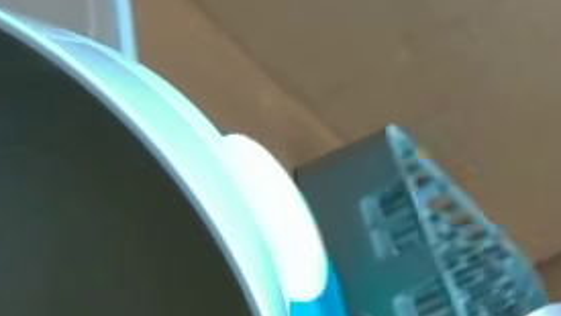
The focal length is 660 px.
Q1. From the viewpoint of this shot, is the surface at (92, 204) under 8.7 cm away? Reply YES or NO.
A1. NO

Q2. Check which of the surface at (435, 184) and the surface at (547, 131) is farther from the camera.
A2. the surface at (547, 131)

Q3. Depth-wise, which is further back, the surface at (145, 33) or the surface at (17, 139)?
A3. the surface at (145, 33)

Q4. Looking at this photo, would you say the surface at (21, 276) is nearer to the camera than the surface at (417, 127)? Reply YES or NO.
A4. YES

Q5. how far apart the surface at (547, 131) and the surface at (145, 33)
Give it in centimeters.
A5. approximately 62.4 cm

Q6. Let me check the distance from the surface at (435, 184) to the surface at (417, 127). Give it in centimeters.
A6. approximately 15.5 cm

